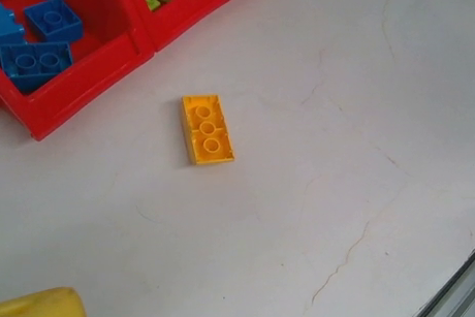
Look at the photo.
**Question:** To centre the blue square at pixel <29, 64>, which direction would be productive to pan, right or left?
**Answer:** left

**Question:** If the photo were rotated a quarter turn counterclockwise, would the blue brick at pixel <53, 20> end up nearer the top or bottom?
**Answer:** bottom

**Question:** Hit the blue brick at pixel <53, 20> from its left side, as seen in the image: would it move toward the picture's middle?
**Answer:** yes

